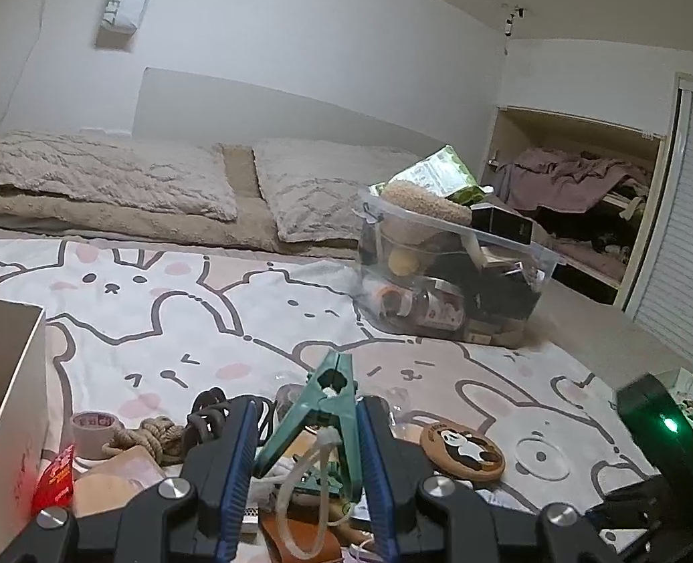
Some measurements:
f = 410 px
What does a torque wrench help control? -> How tightly a fastener is turned
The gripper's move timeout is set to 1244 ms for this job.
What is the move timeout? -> The move timeout is 1244 ms.
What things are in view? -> Green clip, gripper, pillows, clear bin, rope, tape roll, cartoon bedding.
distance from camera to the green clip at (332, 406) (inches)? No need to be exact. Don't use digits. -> Five inches.
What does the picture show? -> A gripper holds a green clip over a bed with cartoon bedding, scattered small items and a full clear plastic bin.
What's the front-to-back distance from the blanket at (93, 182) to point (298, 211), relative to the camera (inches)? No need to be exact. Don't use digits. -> Ten inches.
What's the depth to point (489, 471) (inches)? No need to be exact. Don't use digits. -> Fourteen inches.
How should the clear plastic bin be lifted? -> Hold it from both sides and keep it level, since it is piled above the rim.
